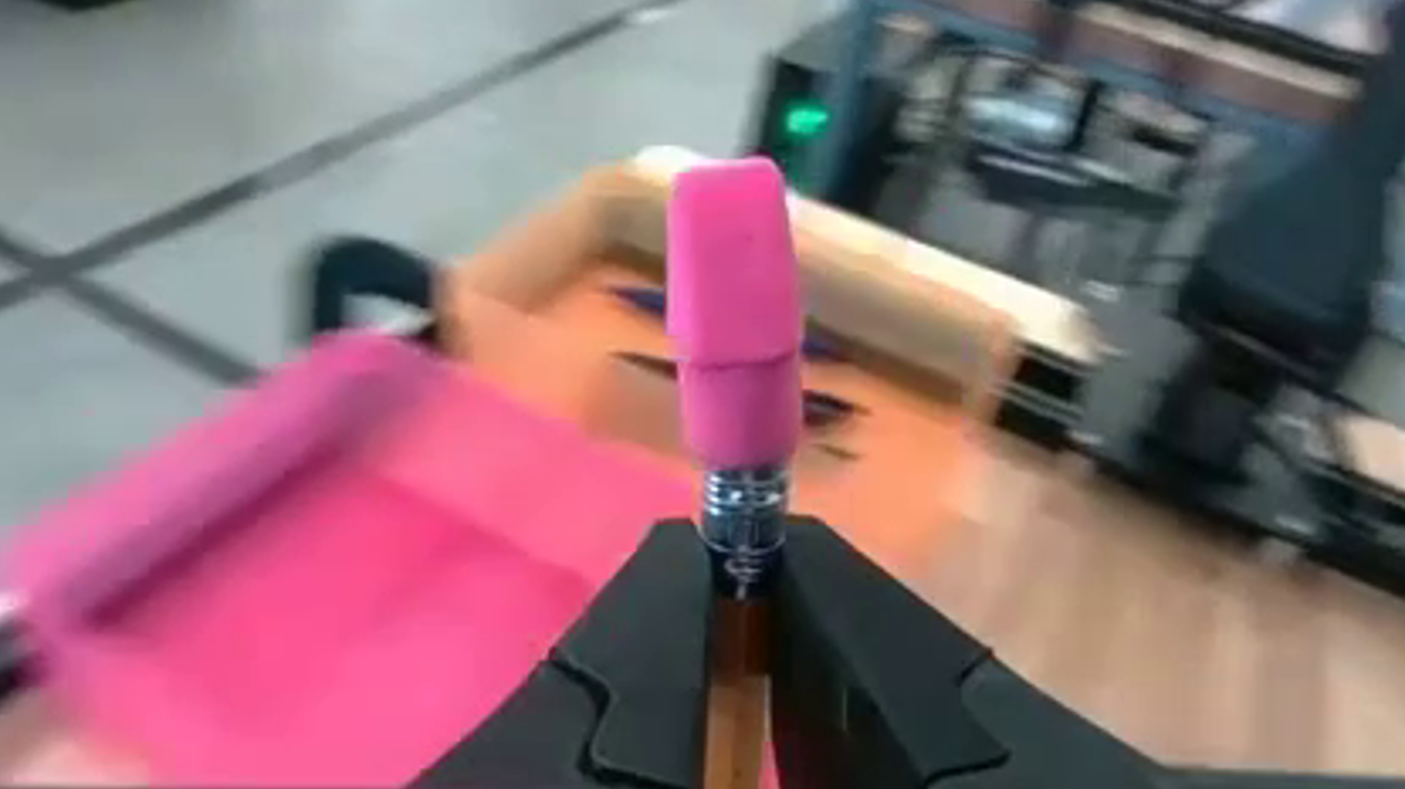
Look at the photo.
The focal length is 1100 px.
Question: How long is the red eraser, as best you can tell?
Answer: 2.6 centimeters.

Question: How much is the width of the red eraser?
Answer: 1.1 centimeters.

